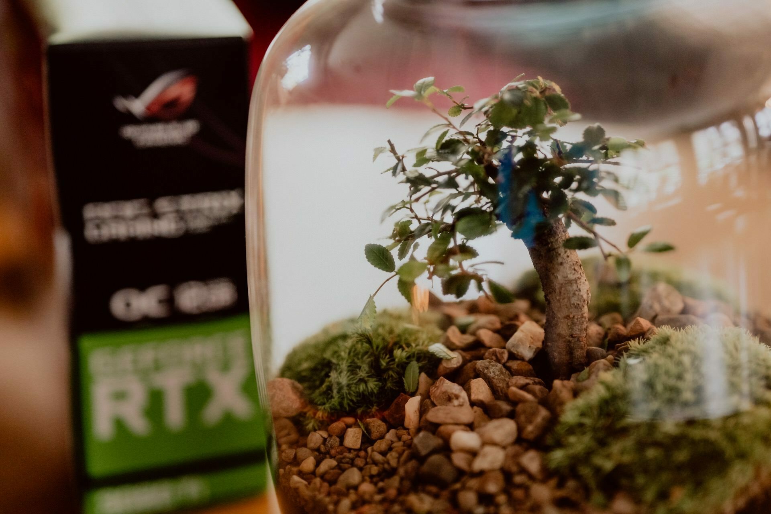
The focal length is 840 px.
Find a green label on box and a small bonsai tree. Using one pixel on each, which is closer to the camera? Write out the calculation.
Green label on box: at (167, 397), depth ≈ 44.3 cm
Small bonsai tree: at (508, 197), depth ≈ 33.1 cm
Comparison: 33.1 < 44.3
Answer: small bonsai tree
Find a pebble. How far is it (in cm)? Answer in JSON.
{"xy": [661, 302], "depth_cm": 38.1}
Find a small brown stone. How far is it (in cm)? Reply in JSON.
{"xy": [450, 415], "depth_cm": 33.3}
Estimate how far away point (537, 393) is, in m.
0.332
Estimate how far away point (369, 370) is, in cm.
36.8
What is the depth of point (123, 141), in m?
0.413
